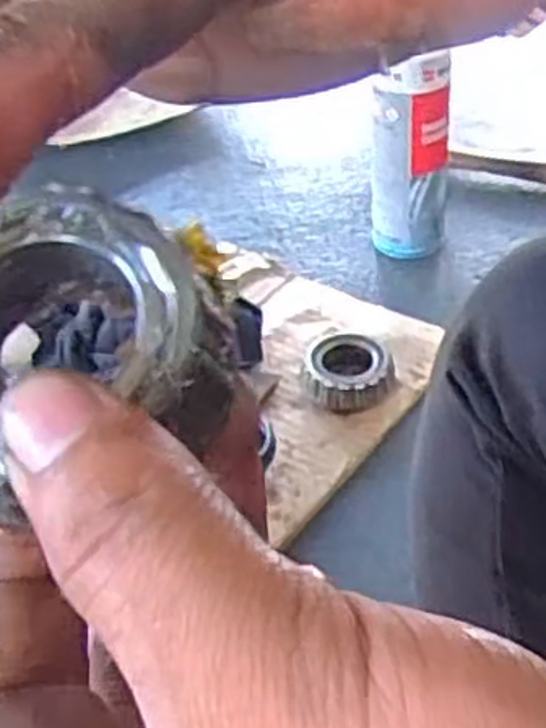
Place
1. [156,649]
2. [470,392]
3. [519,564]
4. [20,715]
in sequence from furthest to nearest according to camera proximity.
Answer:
[470,392] → [519,564] → [20,715] → [156,649]

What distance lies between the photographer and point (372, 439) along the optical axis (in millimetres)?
732

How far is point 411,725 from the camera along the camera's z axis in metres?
0.106

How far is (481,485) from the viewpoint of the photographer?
440 mm

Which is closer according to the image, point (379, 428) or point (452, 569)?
point (452, 569)

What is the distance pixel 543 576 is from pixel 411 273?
0.527 metres

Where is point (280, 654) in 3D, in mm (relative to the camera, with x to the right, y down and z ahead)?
(1, 32, 113)

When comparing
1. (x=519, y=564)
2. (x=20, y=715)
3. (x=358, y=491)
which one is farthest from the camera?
(x=358, y=491)

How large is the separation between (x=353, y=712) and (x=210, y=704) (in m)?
0.016

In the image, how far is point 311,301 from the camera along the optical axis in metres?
0.871

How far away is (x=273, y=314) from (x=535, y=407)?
0.436m

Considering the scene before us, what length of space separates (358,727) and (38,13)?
0.346 ft

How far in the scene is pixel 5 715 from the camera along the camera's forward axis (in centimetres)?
14.9

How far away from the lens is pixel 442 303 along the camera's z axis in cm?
89.7

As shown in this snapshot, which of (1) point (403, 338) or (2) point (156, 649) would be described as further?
(1) point (403, 338)

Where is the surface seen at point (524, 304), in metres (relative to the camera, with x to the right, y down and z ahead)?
(0.119, -0.028, 0.476)

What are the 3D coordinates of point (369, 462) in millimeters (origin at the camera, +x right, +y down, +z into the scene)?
(70, 70, 724)

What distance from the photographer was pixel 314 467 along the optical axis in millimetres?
715

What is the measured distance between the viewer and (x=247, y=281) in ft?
2.930

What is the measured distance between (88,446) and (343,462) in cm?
58.9

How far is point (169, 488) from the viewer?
0.131 m

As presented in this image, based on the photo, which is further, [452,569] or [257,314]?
[257,314]

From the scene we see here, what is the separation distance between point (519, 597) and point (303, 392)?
0.377 metres
